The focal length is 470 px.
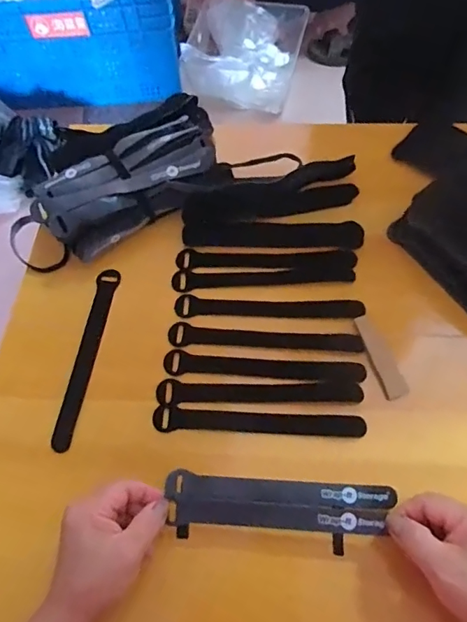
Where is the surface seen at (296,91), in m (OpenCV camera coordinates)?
(0.194, -0.671, 1.455)

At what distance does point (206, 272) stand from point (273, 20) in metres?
1.119

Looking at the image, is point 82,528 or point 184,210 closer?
point 82,528

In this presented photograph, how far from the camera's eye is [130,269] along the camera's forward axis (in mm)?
524

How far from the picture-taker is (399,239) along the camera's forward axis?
0.527 m

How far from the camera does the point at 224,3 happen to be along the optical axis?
1.317m

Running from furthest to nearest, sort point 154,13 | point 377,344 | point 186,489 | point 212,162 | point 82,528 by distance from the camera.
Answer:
1. point 154,13
2. point 212,162
3. point 377,344
4. point 186,489
5. point 82,528

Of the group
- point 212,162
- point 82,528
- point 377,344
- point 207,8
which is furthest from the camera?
point 207,8

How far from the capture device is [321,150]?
562 mm

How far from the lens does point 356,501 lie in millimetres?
410

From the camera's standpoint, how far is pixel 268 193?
1.784 ft

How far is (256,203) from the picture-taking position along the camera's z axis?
0.543 metres

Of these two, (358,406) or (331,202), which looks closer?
(358,406)

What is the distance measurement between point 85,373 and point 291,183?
1.018 ft

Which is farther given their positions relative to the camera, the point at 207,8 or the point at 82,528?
the point at 207,8

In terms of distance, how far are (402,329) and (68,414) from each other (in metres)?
0.343

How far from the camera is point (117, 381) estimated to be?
1.601ft

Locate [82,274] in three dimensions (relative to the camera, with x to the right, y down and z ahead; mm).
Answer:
(-163, -40, 512)

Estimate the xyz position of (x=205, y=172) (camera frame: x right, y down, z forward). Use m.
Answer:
(-0.032, -0.155, 0.531)

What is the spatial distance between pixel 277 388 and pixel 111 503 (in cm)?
18.6

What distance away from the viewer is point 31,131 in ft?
3.966

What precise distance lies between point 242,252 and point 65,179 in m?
0.212

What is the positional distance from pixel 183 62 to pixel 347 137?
0.850m
